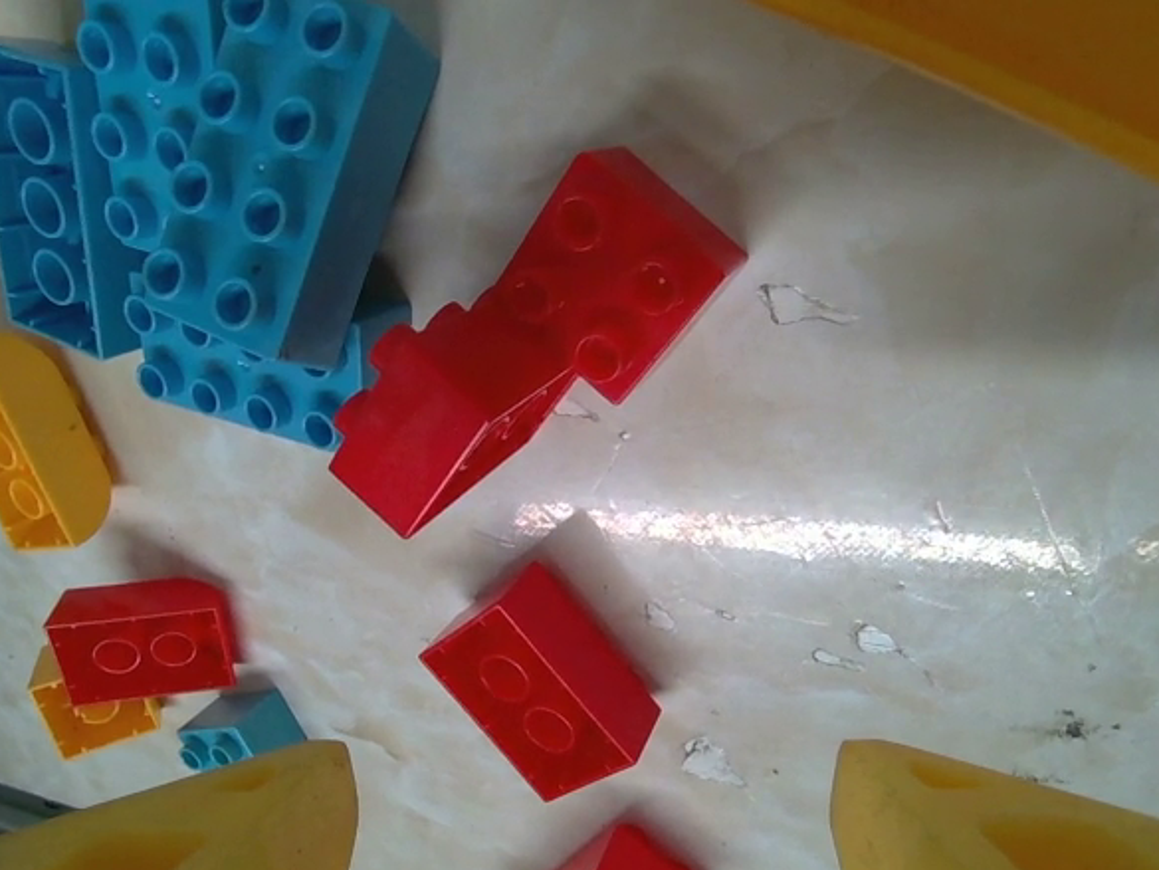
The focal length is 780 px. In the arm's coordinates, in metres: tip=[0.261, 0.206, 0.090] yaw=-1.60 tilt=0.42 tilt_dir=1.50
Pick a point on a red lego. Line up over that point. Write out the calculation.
Red lego: pixel (529, 662)
Where the gripper would land: (751, 502)
Offset right in the picture ~ -0.042 m
Offset up in the picture ~ -0.038 m
Picture right, in the arm's axes = (cos(yaw), sin(yaw)) = (cos(-1.60), sin(-1.60)) = (-0.029, -1.000)
Picture up, in the arm's axes = (-sin(yaw), cos(yaw)) = (1.000, -0.029)
Move = offset right * picture right + offset up * picture up = -0.042 * (-0.029, -1.000) + (-0.038) * (1.000, -0.029) = (-0.037, 0.043) m
New position = tip + move = (0.261, 0.206) + (-0.037, 0.043) = (0.224, 0.249) m
Length of the move = sqrt((-0.037)**2 + 0.043**2) = 0.057 m
Lined up before moving (within 0.02 m)? 0.057 >= 0.02, so no
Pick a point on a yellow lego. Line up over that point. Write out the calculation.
Yellow lego: pixel (26, 444)
Where the gripper would land: (751, 502)
Offset right in the picture ~ -0.195 m
Offset up in the picture ~ -0.009 m (measured in the arm's xy plane; from this camera angle, the point appears above the landing spot)
Picture right, in the arm's axes = (cos(yaw), sin(yaw)) = (cos(-1.60), sin(-1.60)) = (-0.029, -1.000)
Picture up, in the arm's axes = (-sin(yaw), cos(yaw)) = (1.000, -0.029)
Move = offset right * picture right + offset up * picture up = -0.195 * (-0.029, -1.000) + (-0.009) * (1.000, -0.029) = (-0.003, 0.195) m
New position = tip + move = (0.261, 0.206) + (-0.003, 0.195) = (0.258, 0.401) m
Length of the move = sqrt((-0.003)**2 + 0.195**2) = 0.195 m
Lined up before moving (within 0.02 m)? 0.195 >= 0.02, so no
